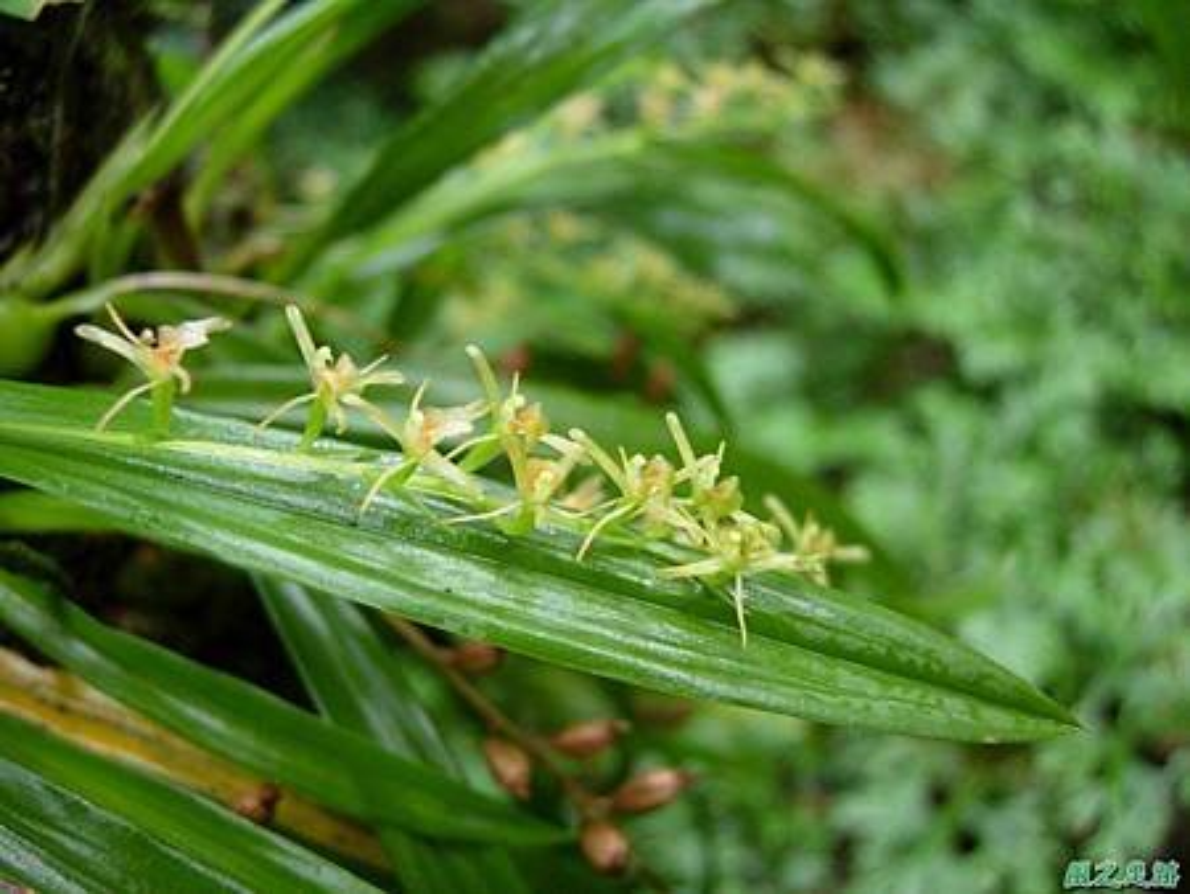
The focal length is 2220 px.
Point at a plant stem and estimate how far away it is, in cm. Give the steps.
Position in the image: (498, 718)
Endpoints: (387, 614), (601, 813)
Apparent size = √((601 - 387)² + (813 - 614)²) = 292 px
Real size ≈ 2.0 cm
Depth = focal length · real size / apparent size = 2220 · 2.0 / 292 = 15.2 cm
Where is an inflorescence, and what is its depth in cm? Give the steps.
Position in the image: (532, 464)
Endpoints: (83, 326), (860, 559)
Apparent size = √((860 - 83)² + (559 - 326)²) = 811 px
Real size ≈ 4.4 cm
Depth = focal length · real size / apparent size = 2220 · 4.4 / 811 = 12.0 cm
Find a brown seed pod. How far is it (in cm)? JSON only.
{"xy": [651, 789], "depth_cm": 15.4}
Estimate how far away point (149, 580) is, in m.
0.170
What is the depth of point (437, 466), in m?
0.119
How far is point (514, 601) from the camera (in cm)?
11.9
